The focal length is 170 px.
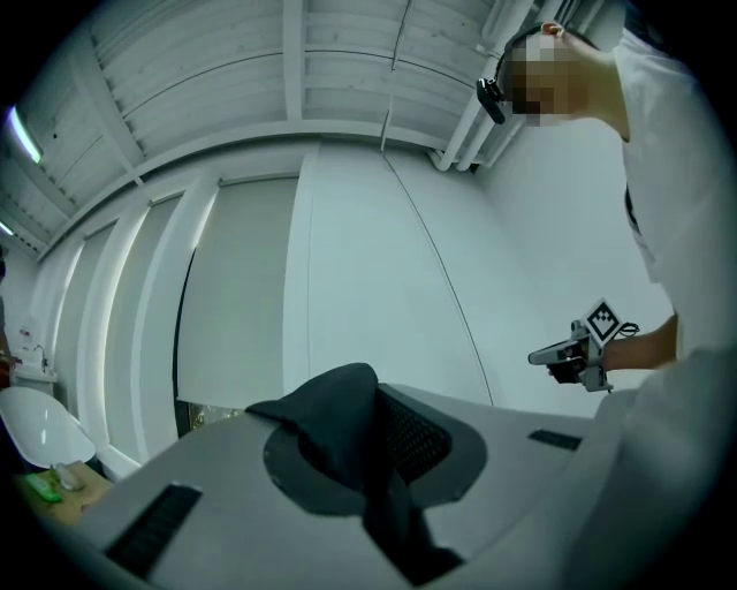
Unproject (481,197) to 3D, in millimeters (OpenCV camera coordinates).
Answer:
(955, -826, 1184)

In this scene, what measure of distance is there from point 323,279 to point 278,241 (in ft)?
1.659

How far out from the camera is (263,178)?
3.710ft

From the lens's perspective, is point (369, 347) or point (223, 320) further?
point (223, 320)

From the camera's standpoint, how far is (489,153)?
1.029m

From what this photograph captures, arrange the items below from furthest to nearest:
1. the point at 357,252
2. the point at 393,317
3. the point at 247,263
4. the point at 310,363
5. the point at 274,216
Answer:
the point at 274,216, the point at 247,263, the point at 357,252, the point at 393,317, the point at 310,363

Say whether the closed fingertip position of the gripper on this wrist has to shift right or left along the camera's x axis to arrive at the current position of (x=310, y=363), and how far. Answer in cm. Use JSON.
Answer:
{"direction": "left", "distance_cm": 22.2}

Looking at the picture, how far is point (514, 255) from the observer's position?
1.008 meters

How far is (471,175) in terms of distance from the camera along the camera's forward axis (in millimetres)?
1304

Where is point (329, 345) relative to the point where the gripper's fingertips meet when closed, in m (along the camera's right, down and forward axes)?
(-0.153, 0.136, 0.542)

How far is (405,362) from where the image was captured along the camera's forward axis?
2.199 ft

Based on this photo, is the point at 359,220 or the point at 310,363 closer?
the point at 310,363

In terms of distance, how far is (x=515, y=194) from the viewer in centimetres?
98.9

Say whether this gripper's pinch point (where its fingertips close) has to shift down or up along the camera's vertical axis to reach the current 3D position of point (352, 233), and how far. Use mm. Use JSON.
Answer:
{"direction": "up", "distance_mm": 369}

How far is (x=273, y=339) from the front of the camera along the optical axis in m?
0.796

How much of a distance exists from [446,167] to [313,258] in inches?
50.81

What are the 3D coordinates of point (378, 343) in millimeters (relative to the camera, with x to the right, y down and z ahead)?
(43, 191, 681)

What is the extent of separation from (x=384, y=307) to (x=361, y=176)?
0.886m

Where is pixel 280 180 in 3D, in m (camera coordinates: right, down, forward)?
(-0.697, -0.932, 1.158)

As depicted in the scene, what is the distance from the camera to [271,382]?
2.390ft

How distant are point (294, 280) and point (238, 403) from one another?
2.260 ft

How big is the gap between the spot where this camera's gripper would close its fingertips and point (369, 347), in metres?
0.581

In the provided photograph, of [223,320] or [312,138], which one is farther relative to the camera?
[312,138]

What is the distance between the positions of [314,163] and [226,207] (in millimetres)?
743

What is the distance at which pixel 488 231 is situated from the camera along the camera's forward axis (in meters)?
1.036

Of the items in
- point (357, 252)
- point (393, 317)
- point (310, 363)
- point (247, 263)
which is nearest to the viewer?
point (310, 363)

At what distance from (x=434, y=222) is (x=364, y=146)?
0.931 meters
